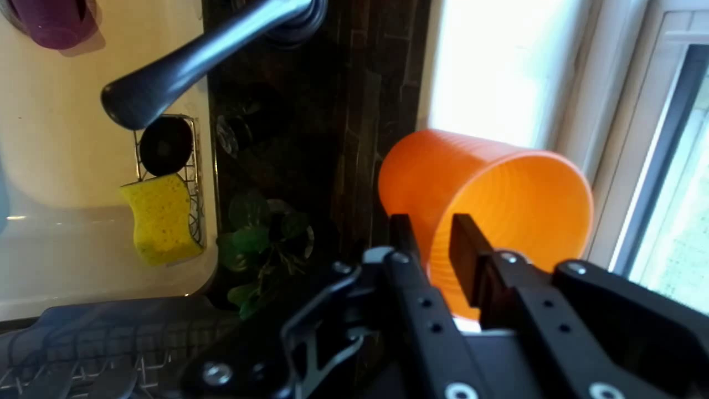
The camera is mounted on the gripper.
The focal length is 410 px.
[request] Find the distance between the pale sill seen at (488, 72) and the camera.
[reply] Maybe 22.3 centimetres.
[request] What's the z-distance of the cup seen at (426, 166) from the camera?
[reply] Around 18.2 centimetres.
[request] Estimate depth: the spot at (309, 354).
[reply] About 10.1 centimetres.
